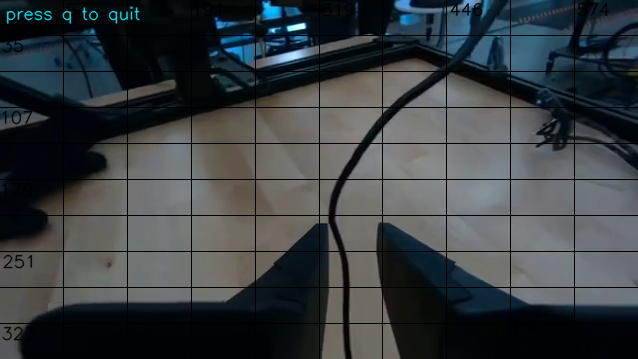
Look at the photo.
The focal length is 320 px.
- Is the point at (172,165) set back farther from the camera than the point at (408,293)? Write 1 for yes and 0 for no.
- 1
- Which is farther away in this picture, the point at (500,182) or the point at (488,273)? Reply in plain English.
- The point at (500,182), by depth.
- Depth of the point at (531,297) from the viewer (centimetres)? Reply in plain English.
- Its depth is about 20.0 centimetres.
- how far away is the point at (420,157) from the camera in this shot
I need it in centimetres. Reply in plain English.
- 32.9 centimetres.
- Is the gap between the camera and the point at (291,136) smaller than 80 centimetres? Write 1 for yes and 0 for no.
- 1
